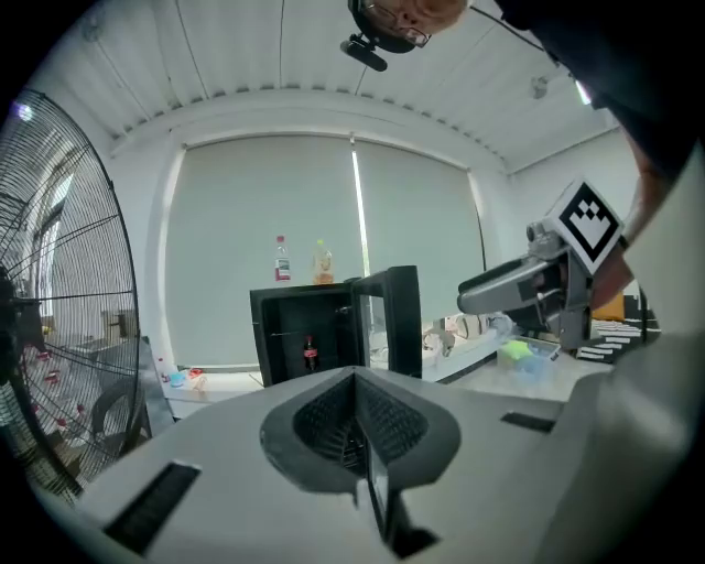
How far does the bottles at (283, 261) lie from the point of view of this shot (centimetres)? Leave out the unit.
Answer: 66.7
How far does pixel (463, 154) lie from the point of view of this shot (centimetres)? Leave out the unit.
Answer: 162.2
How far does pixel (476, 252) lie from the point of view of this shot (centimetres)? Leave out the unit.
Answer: 179.1
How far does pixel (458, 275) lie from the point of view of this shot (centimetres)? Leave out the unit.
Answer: 168.6
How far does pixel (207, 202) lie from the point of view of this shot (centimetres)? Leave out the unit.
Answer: 107.7
